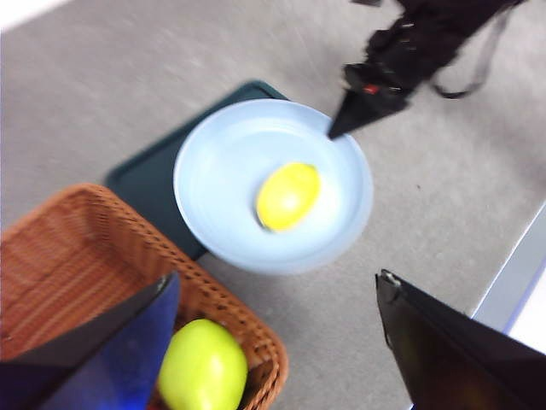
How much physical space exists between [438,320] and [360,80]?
12.36 inches

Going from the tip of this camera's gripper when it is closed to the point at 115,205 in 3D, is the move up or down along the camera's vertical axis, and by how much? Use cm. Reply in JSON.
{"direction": "up", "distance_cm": 2.7}

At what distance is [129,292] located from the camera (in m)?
0.406

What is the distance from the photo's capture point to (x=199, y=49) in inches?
24.70

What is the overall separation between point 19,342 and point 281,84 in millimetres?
462

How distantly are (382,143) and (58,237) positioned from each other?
0.415 metres

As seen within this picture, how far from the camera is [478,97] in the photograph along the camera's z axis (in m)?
0.589

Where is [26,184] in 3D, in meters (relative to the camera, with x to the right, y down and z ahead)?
(-0.313, -0.026, 0.482)

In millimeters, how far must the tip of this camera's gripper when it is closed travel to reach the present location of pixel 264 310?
289

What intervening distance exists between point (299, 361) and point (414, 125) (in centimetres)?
36.3

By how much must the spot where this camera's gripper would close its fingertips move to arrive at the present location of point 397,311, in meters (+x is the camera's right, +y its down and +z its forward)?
(0.029, -0.001, -0.039)

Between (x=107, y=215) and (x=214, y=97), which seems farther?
(x=214, y=97)

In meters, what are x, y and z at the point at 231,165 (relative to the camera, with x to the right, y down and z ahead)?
(-0.052, -0.044, 0.424)

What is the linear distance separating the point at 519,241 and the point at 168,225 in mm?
418

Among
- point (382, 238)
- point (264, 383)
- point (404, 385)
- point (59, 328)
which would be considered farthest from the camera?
point (382, 238)

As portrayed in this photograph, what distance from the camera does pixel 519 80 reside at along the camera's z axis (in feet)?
2.013

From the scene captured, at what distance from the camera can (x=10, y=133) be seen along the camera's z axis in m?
0.524

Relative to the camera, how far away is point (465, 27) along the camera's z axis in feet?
1.037

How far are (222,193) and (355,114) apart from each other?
6.24 inches

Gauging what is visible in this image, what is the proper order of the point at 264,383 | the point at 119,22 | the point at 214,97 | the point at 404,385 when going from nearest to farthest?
the point at 404,385 < the point at 264,383 < the point at 214,97 < the point at 119,22

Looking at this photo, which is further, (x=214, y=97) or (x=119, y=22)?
(x=119, y=22)

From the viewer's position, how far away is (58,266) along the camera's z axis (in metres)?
0.418

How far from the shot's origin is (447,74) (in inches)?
24.20

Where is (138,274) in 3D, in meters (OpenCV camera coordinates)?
(-0.151, 0.074, 0.417)

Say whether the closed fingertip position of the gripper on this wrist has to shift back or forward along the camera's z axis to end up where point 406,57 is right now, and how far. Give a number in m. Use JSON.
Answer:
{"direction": "forward", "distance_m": 0.201}

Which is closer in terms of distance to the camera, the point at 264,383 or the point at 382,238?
the point at 264,383

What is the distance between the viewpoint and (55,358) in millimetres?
63
